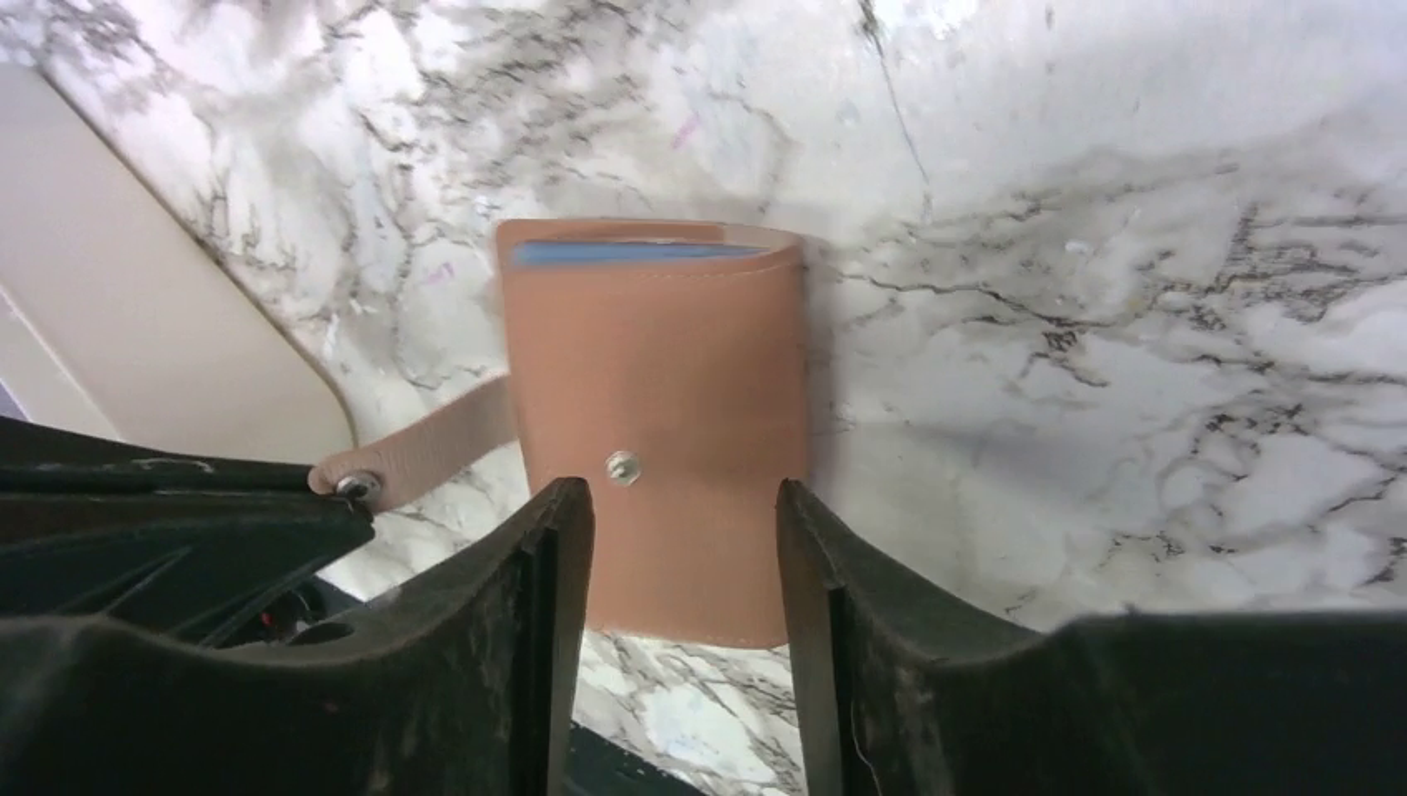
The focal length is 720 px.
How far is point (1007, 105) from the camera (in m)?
0.129
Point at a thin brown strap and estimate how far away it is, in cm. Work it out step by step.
Location: (412, 460)
Edge pixels: (406, 429), (434, 487)
Size in the image = sqrt((434 - 406)^2 + (487 - 429)^2) = 64 px
True size: about 1.6 cm
Depth = focal length * true size / size in the image = 720 * 1.6 / 64 = 18.0 cm
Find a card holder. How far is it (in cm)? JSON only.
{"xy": [652, 305], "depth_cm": 16.1}
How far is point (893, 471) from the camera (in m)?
0.171
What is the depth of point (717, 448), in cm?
17.1
